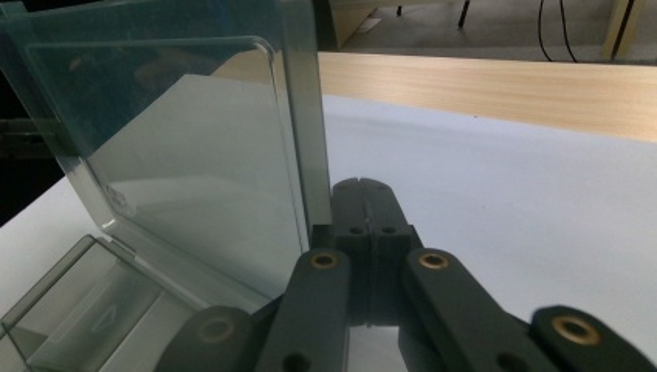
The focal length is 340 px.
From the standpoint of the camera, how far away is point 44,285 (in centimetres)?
21.7

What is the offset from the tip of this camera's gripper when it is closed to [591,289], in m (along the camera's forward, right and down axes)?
(0.038, 0.110, 0.040)

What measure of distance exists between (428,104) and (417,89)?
0.027 meters

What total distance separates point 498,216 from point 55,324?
0.880 feet

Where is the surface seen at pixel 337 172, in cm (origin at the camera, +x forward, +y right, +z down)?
(24.9, 0.7, -0.9)

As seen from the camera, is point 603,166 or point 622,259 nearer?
point 622,259

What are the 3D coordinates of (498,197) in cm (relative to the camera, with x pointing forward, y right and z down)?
(19.4, 9.8, 0.7)

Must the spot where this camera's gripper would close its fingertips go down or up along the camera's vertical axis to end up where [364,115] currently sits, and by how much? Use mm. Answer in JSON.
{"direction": "up", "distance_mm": 65}

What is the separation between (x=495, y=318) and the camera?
53mm

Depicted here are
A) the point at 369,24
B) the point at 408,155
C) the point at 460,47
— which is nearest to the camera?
the point at 408,155

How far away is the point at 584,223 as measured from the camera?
0.169 meters

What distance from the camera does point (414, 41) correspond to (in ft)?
5.122

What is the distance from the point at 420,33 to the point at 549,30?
52.7cm

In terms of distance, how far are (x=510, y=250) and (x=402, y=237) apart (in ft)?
0.405

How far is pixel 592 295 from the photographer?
14.9cm

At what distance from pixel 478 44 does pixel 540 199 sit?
4.692 feet

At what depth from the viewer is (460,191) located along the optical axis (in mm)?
205

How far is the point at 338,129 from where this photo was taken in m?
0.281

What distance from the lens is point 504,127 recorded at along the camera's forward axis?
226 mm

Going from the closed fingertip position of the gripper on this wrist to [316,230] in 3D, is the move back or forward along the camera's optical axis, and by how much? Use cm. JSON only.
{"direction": "back", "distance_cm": 2.6}

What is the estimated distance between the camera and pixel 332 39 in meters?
1.206

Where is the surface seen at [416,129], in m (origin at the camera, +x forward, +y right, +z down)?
(0.251, 0.066, -0.042)

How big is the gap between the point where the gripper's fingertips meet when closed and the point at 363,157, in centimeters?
14.1

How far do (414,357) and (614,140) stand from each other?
0.672 ft

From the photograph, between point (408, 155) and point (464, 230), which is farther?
point (408, 155)

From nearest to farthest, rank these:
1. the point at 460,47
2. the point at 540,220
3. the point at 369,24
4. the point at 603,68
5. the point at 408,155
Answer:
the point at 540,220
the point at 408,155
the point at 603,68
the point at 460,47
the point at 369,24
